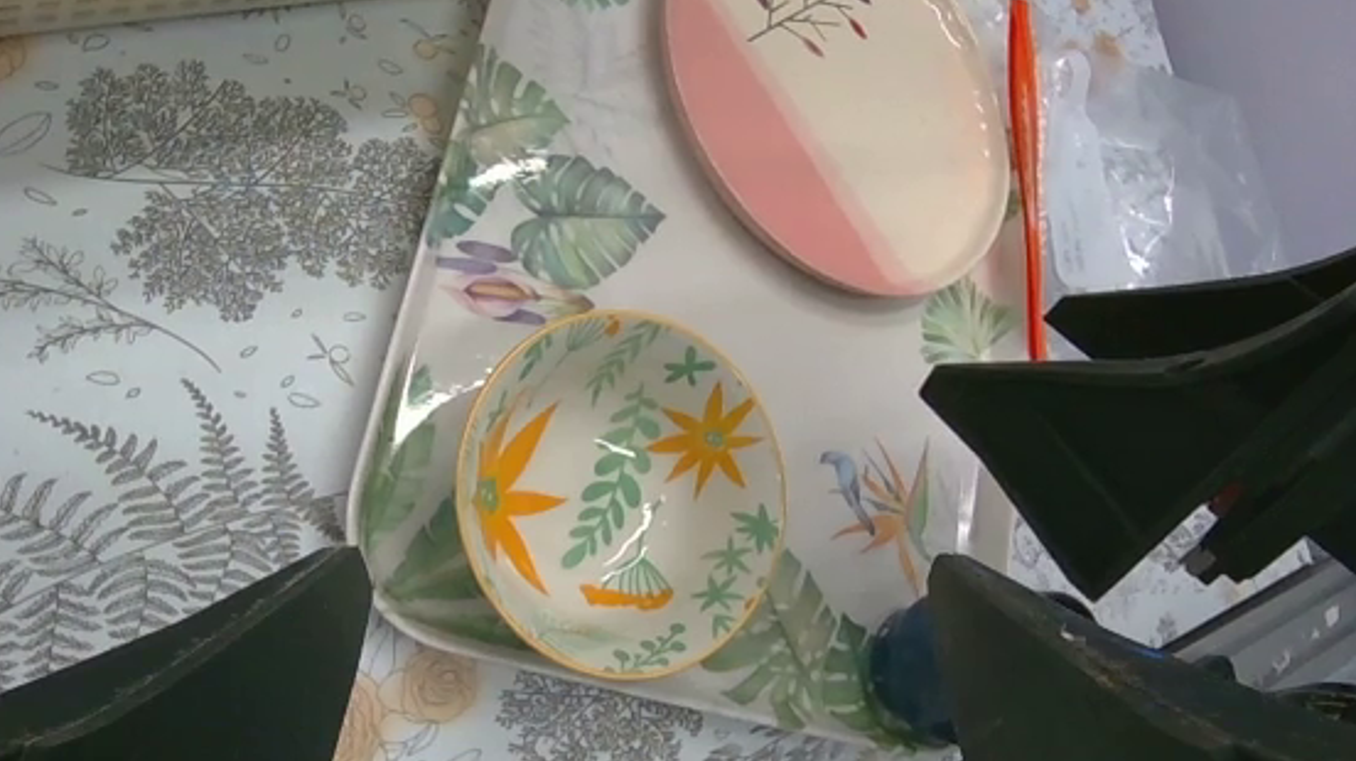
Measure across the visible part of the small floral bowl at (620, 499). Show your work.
Real size ≈ 11.9 cm
Edges: (621, 312), (621, 678)
Apparent size = 678 - 312 = 366 px
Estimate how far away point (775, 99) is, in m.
0.435
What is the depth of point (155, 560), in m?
0.294
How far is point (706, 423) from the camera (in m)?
0.354
